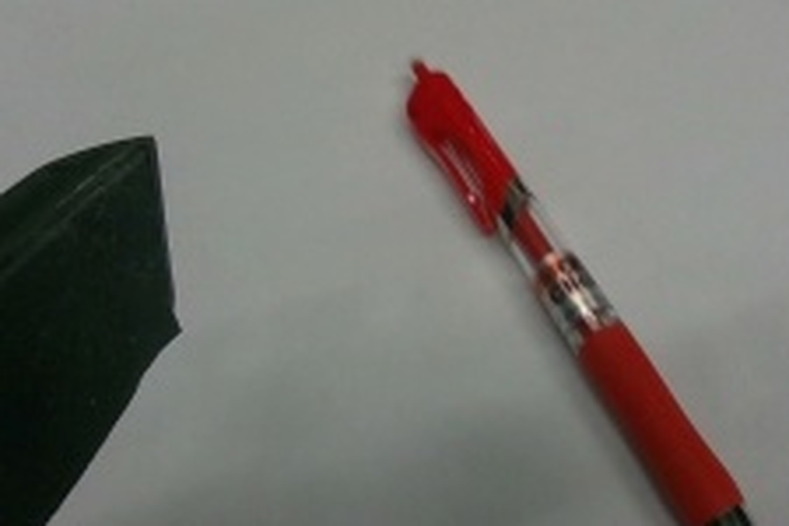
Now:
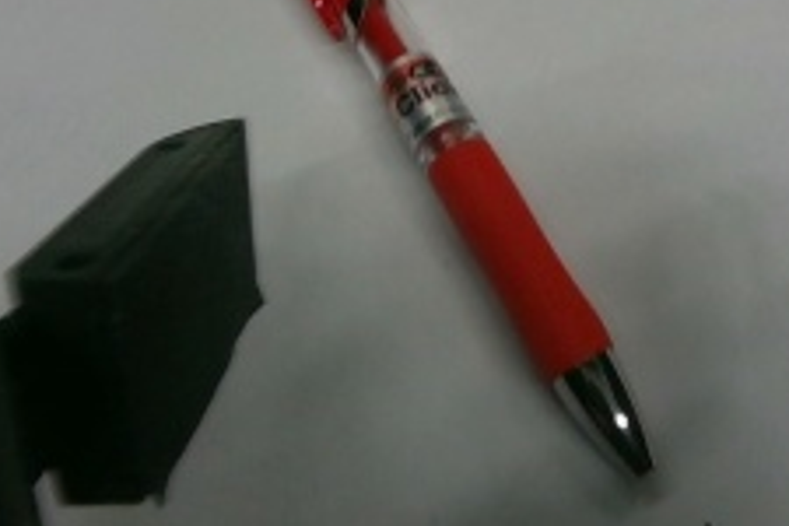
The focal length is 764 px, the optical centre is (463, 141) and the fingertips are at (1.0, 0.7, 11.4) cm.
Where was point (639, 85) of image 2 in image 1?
[746, 279]
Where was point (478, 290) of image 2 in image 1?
[621, 453]
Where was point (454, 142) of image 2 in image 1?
[598, 326]
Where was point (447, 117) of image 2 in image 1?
[591, 305]
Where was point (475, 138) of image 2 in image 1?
[615, 323]
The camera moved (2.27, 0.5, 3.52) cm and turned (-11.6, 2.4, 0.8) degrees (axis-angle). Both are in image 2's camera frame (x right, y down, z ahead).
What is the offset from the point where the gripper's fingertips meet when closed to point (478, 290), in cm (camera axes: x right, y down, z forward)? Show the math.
Same point in image 1: (621, 453)
Lens distortion: small
Without the rotation = (621, 453) rotated by (11.6, -2.4, -0.8) degrees = (583, 281)
Shift in x = 583 - 478 = 105 px
Pixels from centre = 583 - 463 = 120 px
Depth = (focal length * move right - pixels from centre * move ahead) / shift = (764 * 2.27 - 120 * 3.52) / 105 = (1734.28 - 422.4) / 105 = 1311.88 / 105 = 12.5 cm
Right of the camera = (x - centre x) * depth / focal length = (478 - 463) * 12.5 / 764 = 0.2 cm
Down from the camera = (y - centre y) * depth / focal length = (290 - 141) * 12.5 / 764 = 2.4 cm
From the fingertips = (right, down, depth) - fingertips = (0.2, 2.4, 12.5) - (1.0, 0.7, 11.4) = (-0.8, 1.7, 1.1) cm
Between the fingers? no
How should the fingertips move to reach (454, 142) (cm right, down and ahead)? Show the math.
Same point in image 1: (598, 326)
Lens distortion: small
Without the rotation = (598, 326) rotated by (11.6, -2.4, -0.8) degrees = (563, 166)
Shift in x = 563 - 454 = 109 px
Pixels from centre = 563 - 463 = 100 px
Depth = (focal length * move right - pixels from centre * move ahead) / shift = (764 * 2.27 - 100 * 3.52) / 109 = (1734.28 - 352) / 109 = 1382.28 / 109 = 12.7 cm
Right of the camera = (x - centre x) * depth / focal length = (454 - 463) * 12.7 / 764 = -0.1 cm
Down from the camera = (y - centre y) * depth / focal length = (142 - 141) * 12.7 / 764 = 0.0 cm
From the fingertips = (right, down, depth) - fingertips = (-0.1, 0.0, 12.7) - (1.0, 0.7, 11.4) = (-1.1, -0.7, 1.3) cm
Between the fingers? no
